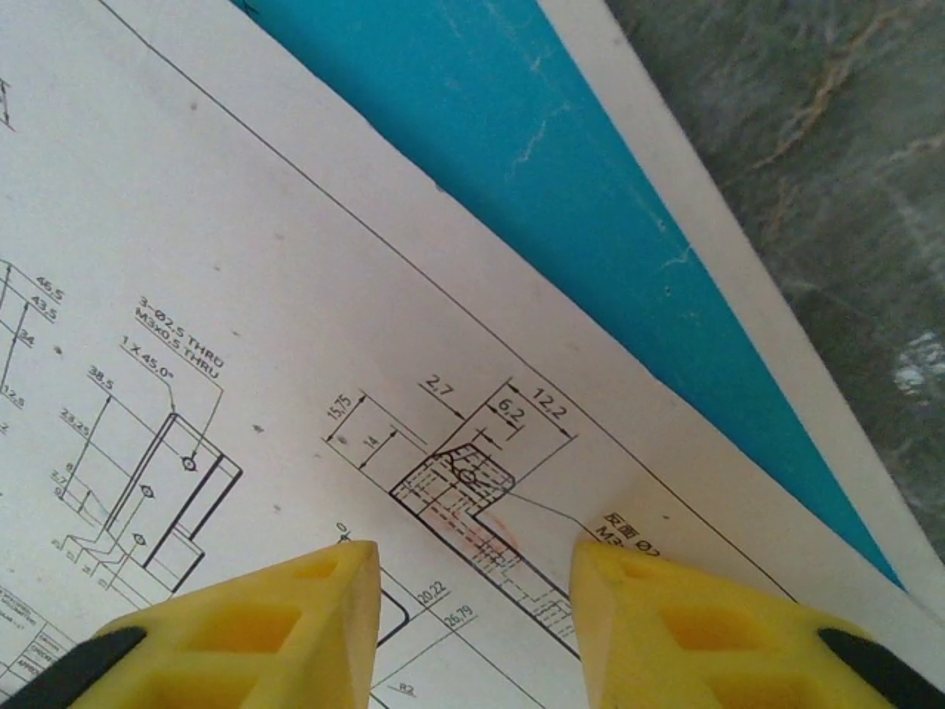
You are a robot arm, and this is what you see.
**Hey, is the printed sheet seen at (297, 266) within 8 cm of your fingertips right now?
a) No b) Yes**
b

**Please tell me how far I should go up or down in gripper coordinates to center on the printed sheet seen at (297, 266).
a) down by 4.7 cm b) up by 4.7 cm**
b

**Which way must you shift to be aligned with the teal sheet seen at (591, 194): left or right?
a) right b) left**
a

